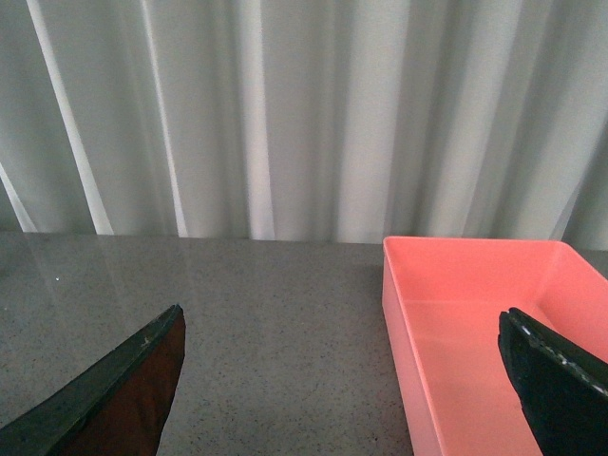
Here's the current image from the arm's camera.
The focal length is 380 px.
Along the camera's viewing axis, point column 551, row 134 is 59.8 centimeters out.
The image puts point column 71, row 277 at a depth of 60.8 centimeters.
From the viewpoint of this photo, point column 199, row 404 is 40.6 centimeters away.
The Euclidean distance from point column 199, row 404 to point column 71, row 277 measures 35.0 centimeters.
Comparing how far point column 249, row 69 and point column 325, row 344 are from the camera, the nearer is point column 325, row 344.
The depth of point column 406, row 373 is 36.3 centimeters.
In camera coordinates, point column 23, row 334 has a depth of 49.6 centimeters.
The straight-line distance between point column 551, row 134 and point column 325, row 344 is 48.8 centimeters.
